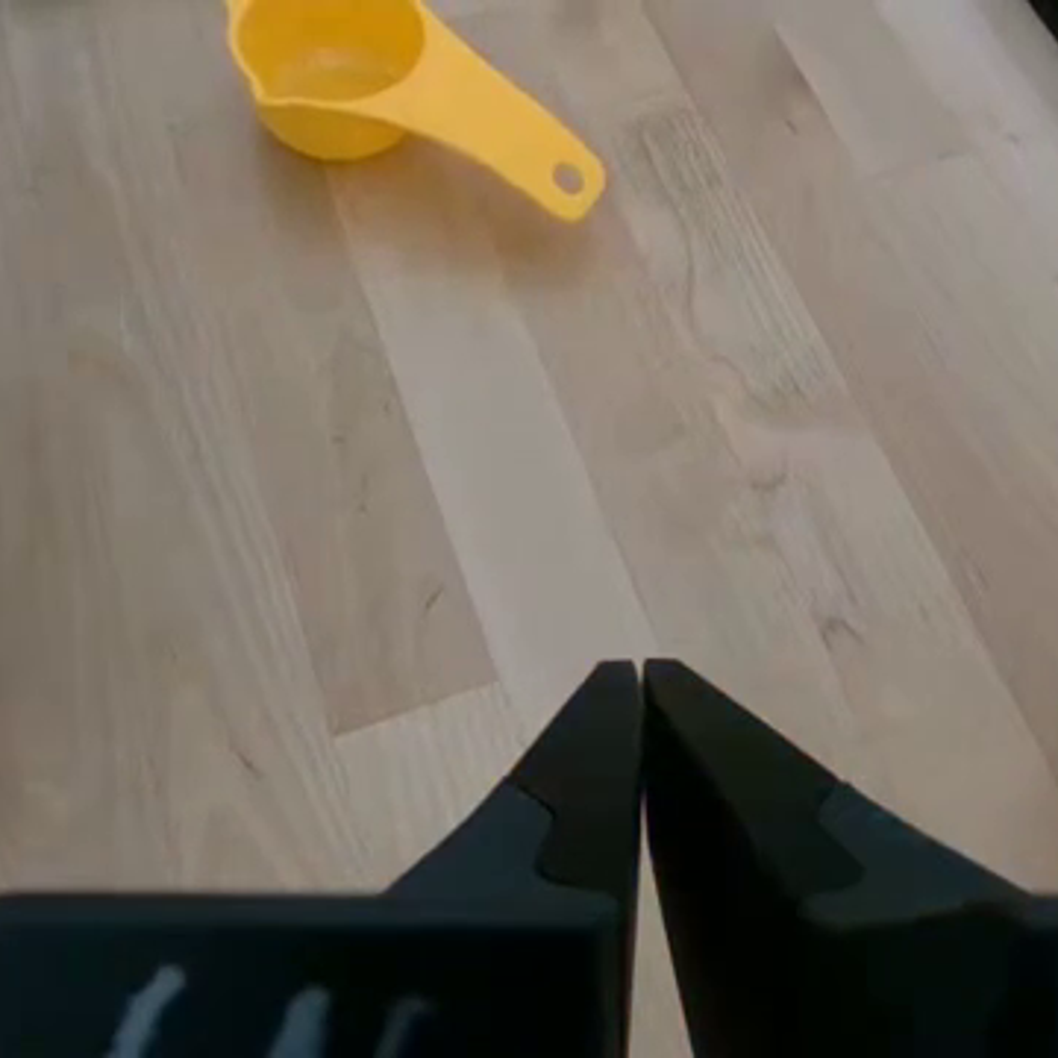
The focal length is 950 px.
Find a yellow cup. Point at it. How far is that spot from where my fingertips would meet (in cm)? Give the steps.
Where the fingertips would meet: at (635, 698), depth ≈ 10.9 cm
Yellow cup: at (318, 63), depth ≈ 33.0 cm
Ahead = object depth - fingertip depth = 33.0 - 10.9 = 22.1 cm
Right of the fingertips ≈ -8.9 cm
Down from the fingertips ≈ -18.3 cm
Straight-line distance = √(ahead² + right² + down²) = √(22.1² + (-8.9)² + (-18.3)²) = 30.0 cm
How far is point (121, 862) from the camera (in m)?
0.239
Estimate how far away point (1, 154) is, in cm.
31.8
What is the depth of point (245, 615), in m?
0.265
